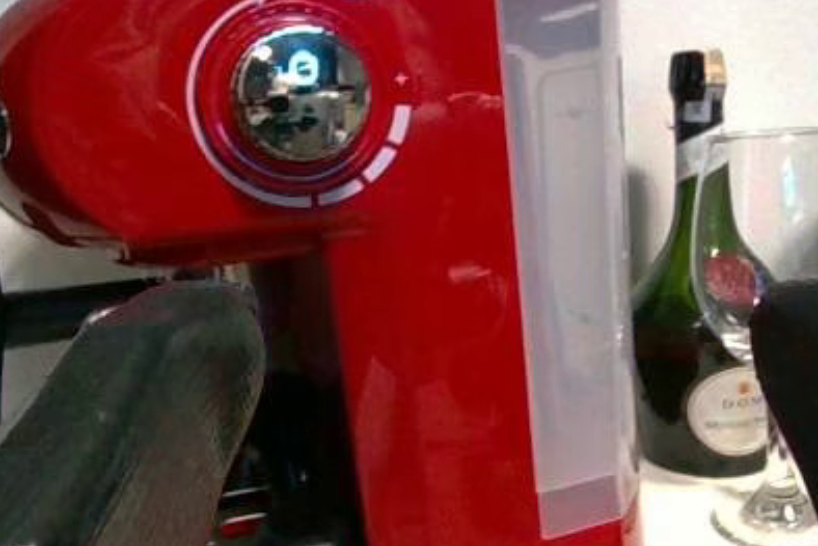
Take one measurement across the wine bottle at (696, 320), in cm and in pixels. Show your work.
True size ≈ 23.3 cm
Opposite edges: (684, 53), (704, 476)
Apparent size = √((704 − 684)² + (476 − 53)²) = 423 px
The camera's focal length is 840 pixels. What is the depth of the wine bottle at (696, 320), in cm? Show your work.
Distance = focal length × true size / apparent size = 840 × 23.3 / 423 = 46.3 cm
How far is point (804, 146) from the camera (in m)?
0.39
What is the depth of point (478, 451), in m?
0.30
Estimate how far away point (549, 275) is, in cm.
30.7
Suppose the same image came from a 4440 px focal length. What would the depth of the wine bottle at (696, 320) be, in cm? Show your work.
Distance = focal length × true size / apparent size = 4440 × 23.3 / 423 = 244.6 cm
